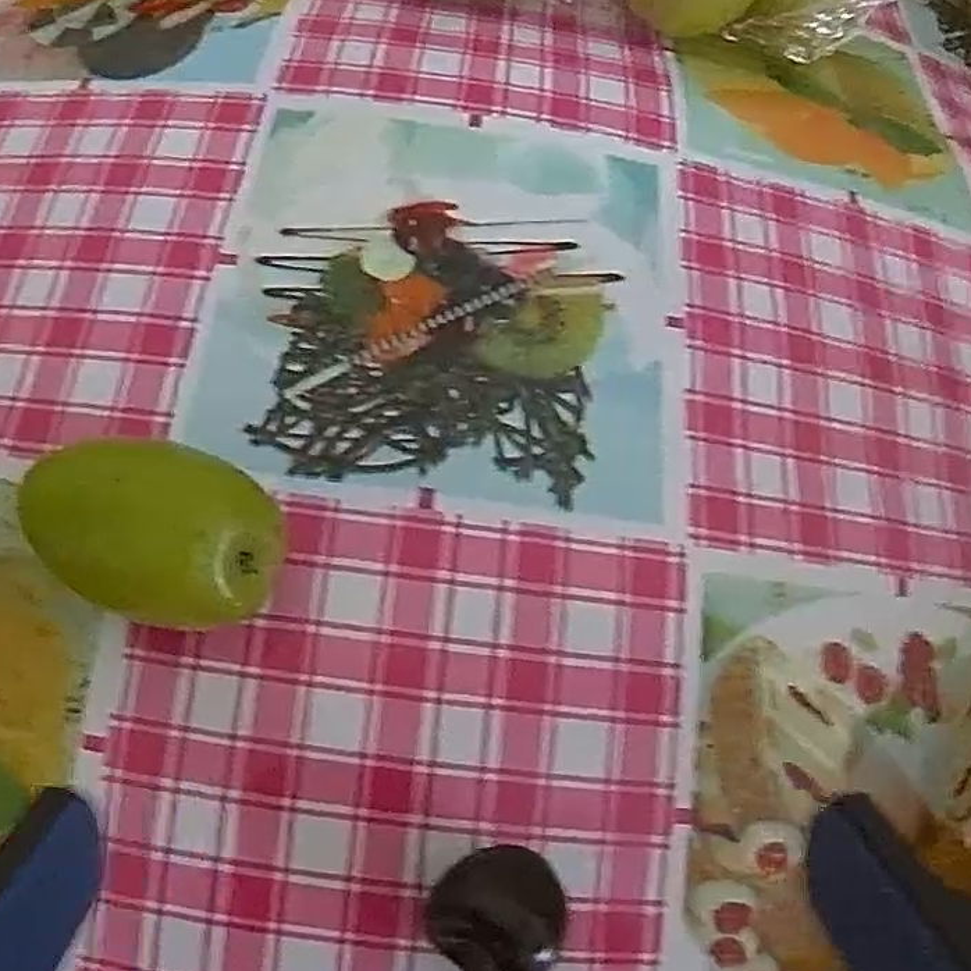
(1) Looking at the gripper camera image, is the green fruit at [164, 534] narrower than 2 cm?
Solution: No
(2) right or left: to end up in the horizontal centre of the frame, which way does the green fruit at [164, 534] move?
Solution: Right
